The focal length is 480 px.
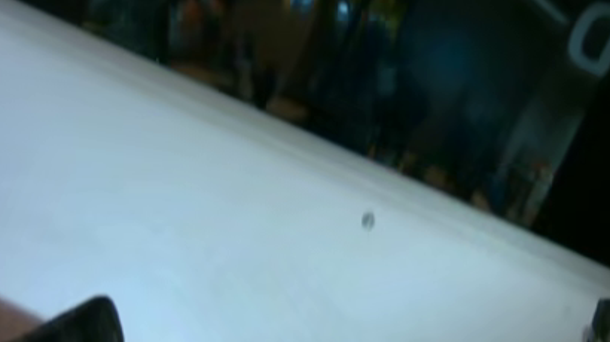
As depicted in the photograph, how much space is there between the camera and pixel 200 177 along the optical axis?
646 mm

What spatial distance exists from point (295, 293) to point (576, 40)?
0.49 meters

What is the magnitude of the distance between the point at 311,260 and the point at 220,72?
0.29 metres

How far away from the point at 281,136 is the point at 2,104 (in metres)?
0.38

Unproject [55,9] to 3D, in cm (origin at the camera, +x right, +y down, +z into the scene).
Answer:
(-35.1, -23.0, 71.0)

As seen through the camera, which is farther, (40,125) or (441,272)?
(40,125)

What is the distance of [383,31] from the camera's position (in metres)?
0.62

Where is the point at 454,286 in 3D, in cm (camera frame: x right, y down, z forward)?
(19.1, 14.7, 60.7)

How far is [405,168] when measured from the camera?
2.139 feet

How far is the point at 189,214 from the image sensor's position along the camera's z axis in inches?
25.94

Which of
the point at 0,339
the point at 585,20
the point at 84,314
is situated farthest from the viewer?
the point at 0,339

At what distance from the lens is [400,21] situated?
616mm

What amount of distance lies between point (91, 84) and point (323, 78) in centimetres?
30.1

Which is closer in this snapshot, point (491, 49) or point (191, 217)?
point (491, 49)

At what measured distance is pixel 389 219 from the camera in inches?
23.92

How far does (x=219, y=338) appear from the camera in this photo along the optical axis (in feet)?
2.24

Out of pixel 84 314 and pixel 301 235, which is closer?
pixel 84 314

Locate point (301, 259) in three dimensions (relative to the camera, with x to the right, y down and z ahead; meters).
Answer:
(-0.003, 0.115, 0.640)

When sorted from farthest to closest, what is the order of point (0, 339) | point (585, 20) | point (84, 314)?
point (0, 339) → point (585, 20) → point (84, 314)

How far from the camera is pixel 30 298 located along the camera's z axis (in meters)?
0.73

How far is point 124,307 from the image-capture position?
70.3cm

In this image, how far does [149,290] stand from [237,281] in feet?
0.41

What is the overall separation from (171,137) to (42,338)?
58.4cm
